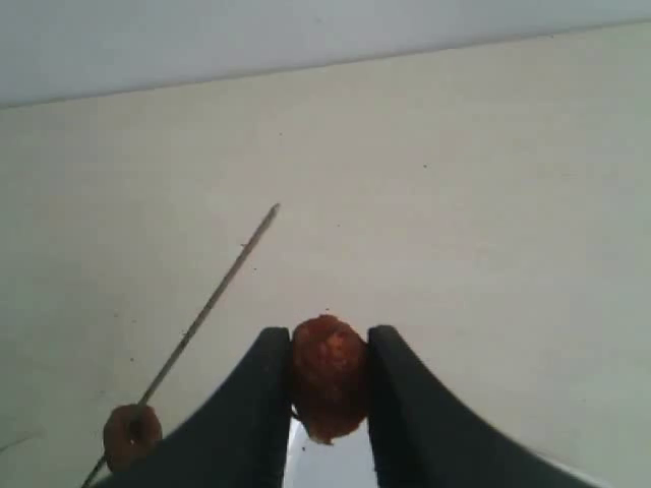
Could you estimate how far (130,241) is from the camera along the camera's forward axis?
45.4 centimetres

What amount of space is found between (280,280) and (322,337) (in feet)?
0.846

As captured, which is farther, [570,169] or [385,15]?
[385,15]

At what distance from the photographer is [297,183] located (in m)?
0.390

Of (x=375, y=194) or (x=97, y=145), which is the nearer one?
(x=375, y=194)

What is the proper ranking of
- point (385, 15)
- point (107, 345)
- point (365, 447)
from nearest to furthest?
point (365, 447) → point (385, 15) → point (107, 345)

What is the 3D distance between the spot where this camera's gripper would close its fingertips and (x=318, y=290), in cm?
22.5

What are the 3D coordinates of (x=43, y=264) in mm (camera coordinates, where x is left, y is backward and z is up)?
(278, -501, -40)

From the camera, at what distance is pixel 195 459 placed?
0.221 ft

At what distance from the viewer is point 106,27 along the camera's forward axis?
446mm

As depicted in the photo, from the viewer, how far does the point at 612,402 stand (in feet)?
0.802

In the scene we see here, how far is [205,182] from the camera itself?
1.437ft

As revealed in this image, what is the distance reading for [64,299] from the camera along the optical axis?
466 millimetres

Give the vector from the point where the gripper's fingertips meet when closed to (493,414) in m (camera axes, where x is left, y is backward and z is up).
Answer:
(-0.088, -0.147, -0.067)

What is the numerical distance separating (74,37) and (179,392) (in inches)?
13.36

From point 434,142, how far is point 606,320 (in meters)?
0.153

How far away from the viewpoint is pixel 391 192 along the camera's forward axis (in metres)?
0.347

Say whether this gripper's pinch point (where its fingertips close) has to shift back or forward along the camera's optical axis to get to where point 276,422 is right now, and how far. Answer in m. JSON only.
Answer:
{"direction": "back", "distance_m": 0.028}

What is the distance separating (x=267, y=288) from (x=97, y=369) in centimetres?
16.8

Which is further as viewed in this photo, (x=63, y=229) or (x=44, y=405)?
(x=63, y=229)

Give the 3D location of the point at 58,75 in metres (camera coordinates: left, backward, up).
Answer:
(0.287, -0.548, 0.161)

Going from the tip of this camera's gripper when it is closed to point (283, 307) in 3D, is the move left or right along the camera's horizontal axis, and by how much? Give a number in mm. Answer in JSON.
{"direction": "left", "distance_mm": 30}

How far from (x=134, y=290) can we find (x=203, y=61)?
0.213 meters

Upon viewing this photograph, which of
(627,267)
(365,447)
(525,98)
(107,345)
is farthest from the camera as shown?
(107,345)

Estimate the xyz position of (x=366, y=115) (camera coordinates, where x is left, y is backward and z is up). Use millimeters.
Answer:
(-32, -383, 83)

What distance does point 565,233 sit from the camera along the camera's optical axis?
0.283 m

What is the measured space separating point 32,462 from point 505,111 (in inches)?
17.74
